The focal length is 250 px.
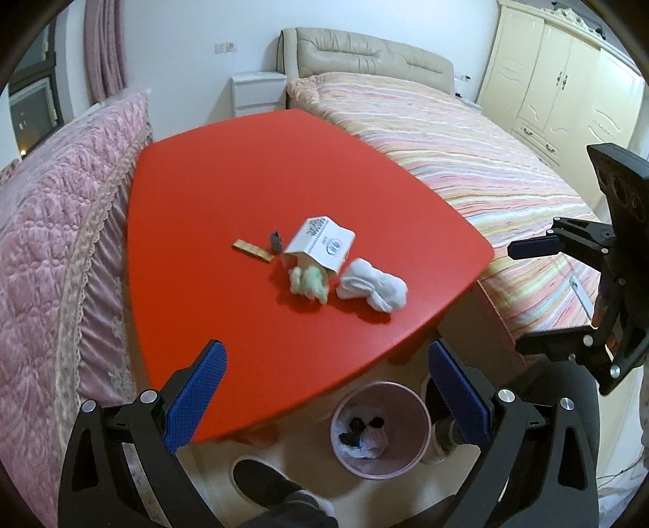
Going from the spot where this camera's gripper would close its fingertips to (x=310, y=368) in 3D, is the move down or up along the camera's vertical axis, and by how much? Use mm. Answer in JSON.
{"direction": "down", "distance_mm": 53}

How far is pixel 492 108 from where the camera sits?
1.97m

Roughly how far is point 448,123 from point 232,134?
1.19 meters

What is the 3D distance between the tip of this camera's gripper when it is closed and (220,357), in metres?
0.06

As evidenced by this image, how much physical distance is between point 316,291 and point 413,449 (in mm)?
442

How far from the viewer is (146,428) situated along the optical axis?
0.161 feet

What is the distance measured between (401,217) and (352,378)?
255 millimetres

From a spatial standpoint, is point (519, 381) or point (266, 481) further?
point (266, 481)

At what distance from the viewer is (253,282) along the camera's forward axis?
275 millimetres

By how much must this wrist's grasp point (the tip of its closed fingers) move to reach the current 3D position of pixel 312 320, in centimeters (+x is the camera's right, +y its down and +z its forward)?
(-1.5, 1.2, 12.5)

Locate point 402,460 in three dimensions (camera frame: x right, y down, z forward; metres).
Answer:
(0.163, 0.400, 0.413)

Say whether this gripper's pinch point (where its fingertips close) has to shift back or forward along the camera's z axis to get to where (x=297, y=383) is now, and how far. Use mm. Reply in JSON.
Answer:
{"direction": "forward", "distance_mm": 84}

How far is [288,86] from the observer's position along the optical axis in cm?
128.0

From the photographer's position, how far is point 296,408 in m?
0.22

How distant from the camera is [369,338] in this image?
24.9 cm

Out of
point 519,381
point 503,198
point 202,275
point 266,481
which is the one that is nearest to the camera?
point 202,275

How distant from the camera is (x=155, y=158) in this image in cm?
45.2

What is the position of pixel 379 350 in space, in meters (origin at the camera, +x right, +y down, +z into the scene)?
(0.052, 0.076, 0.242)

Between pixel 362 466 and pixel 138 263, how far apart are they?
63.8 cm

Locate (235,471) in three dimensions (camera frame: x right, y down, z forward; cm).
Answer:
(-23.0, 49.2, 45.3)

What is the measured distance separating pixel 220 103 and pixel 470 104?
235.7cm

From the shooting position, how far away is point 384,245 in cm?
33.3

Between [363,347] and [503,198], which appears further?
[503,198]

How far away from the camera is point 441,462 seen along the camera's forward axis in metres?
0.52

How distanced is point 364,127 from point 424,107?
82.1 cm

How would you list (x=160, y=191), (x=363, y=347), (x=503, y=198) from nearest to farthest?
1. (x=363, y=347)
2. (x=160, y=191)
3. (x=503, y=198)
